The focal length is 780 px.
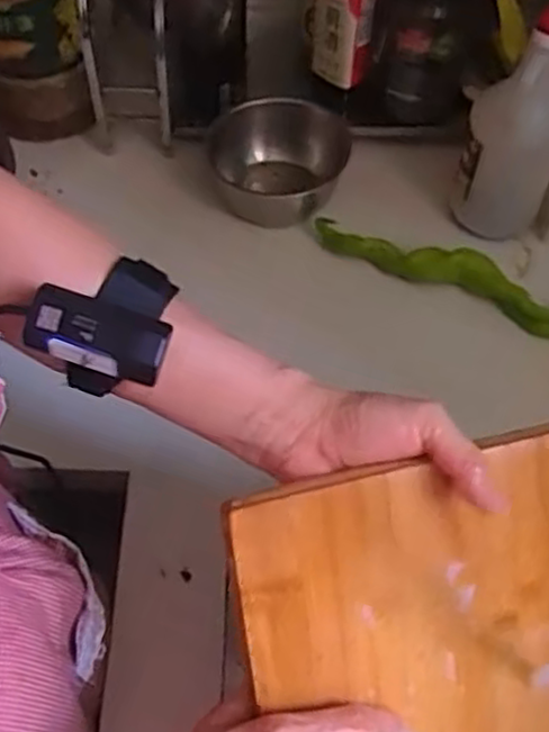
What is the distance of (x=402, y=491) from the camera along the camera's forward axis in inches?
16.38

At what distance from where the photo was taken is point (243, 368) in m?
0.43

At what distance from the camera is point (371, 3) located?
81.2 centimetres

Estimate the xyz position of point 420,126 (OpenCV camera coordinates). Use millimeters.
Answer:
(155, -256, 886)

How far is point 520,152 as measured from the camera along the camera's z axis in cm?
74.0

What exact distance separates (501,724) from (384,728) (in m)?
0.10

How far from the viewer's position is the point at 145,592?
708 millimetres

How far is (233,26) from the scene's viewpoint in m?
0.88

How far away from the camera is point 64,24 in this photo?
31.24 inches

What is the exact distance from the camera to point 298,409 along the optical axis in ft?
1.39

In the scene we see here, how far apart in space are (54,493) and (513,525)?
17.36 inches

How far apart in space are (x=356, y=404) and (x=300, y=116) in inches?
19.93

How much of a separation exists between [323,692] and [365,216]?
0.56 metres

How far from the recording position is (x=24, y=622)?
0.42 m

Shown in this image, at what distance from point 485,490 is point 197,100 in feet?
2.20

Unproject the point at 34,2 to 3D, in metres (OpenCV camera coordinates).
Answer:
(-0.231, -0.343, 0.762)

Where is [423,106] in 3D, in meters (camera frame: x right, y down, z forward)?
(0.155, -0.271, 0.866)

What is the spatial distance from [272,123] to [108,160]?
20.3 cm
